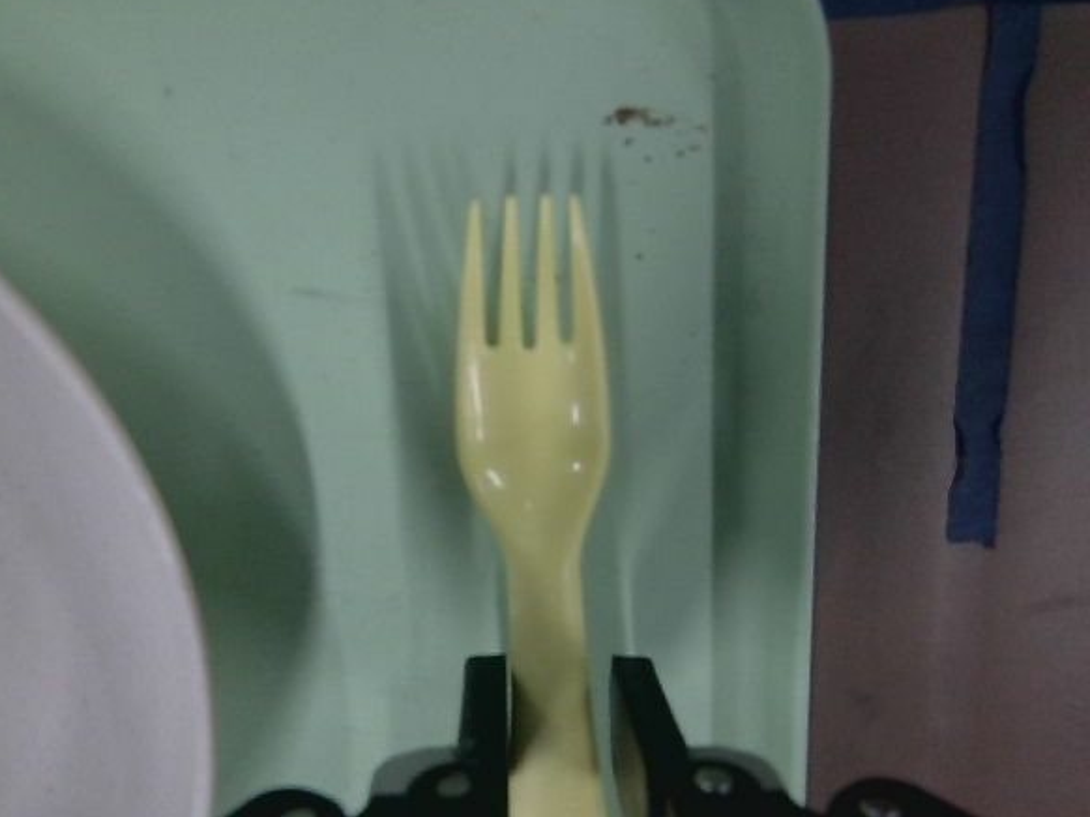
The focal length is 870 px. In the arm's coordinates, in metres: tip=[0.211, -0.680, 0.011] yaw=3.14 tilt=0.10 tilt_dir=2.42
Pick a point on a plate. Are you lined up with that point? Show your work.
Plate: pixel (51, 726)
Spot straight below the gripper: (559, 714)
Error right in the picture ≈ -0.094 m
Error up in the picture ≈ 0.000 m
Picture right, in the arm's axes = (cos(yaw), sin(yaw)) = (cos(3.14), sin(3.14)) = (-1.000, 0.002)
Picture up, in the arm's axes = (-sin(yaw), cos(yaw)) = (-0.002, -1.000)
Move = error right × picture right + error up × picture up = -0.094 × (-1.000, 0.002) + 0.000 × (-0.002, -1.000) = (0.094, 0.000) m
Target = tip + move = (0.211, -0.680) + (0.094, 0.000) = (0.305, -0.680) m
Length of the move = √(0.094² + 0.000²) = 0.094 m
Lined up (within 0.02 m)? 0.094 ≥ 0.02, so no
